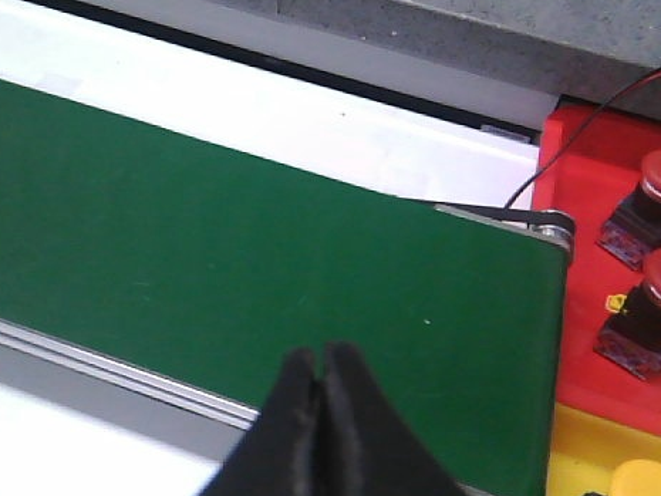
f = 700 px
distance camera to the surface at (81,9) (inches): 23
the surface at (303,492) camera range (inches): 3
farther target (the surface at (366,412), the surface at (447,135)): surface at (447,135)
nearer the camera, the surface at (63,36) or the surface at (553,30): surface at (553,30)
lens-to-surface at (422,4) distance (inches): 19
estimated 3D distance, the surface at (81,9) to the surface at (422,4) (inches): 12
